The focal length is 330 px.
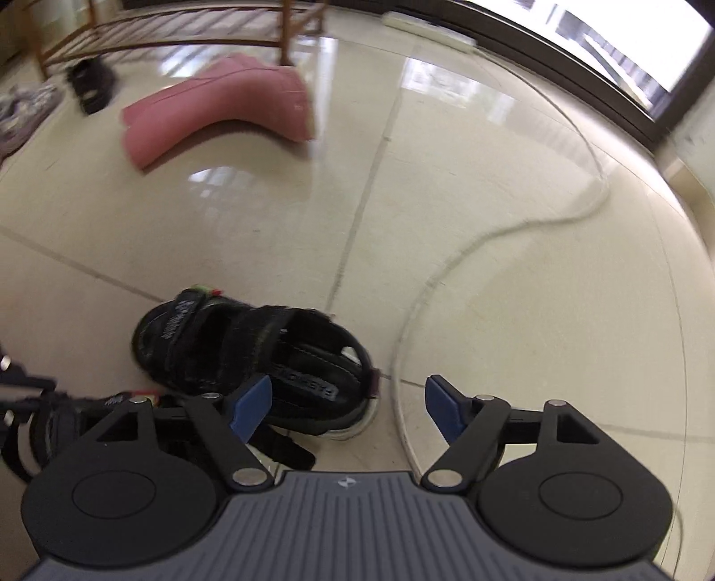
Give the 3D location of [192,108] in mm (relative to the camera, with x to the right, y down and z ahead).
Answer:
(-174, -215, 297)

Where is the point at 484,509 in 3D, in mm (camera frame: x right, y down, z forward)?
(23, 35, 45)

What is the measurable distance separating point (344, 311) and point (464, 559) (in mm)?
235

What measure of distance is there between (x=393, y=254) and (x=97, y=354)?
0.278 metres

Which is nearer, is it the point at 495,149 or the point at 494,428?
the point at 494,428

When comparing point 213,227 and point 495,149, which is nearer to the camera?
point 213,227

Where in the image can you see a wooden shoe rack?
[178,26]

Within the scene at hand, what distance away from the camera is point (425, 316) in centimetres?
27.6

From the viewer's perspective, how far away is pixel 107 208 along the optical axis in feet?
0.901

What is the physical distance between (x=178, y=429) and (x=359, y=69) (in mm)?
537

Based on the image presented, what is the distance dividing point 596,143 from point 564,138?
131 mm

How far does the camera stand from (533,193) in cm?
36.7

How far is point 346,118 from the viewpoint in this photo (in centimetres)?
36.8

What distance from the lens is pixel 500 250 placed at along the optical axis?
317 mm

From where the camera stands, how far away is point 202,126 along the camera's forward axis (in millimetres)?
321

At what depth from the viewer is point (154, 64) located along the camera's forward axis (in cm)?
39.9

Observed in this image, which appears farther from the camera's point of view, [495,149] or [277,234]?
[495,149]

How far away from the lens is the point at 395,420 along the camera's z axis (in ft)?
0.781
